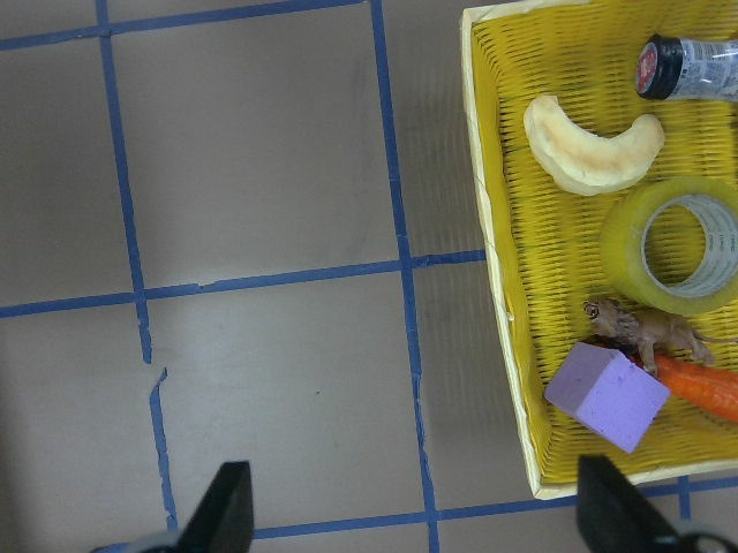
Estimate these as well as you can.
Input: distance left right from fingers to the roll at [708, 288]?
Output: 259 millimetres to the right
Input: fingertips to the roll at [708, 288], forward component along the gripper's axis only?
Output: 279 millimetres
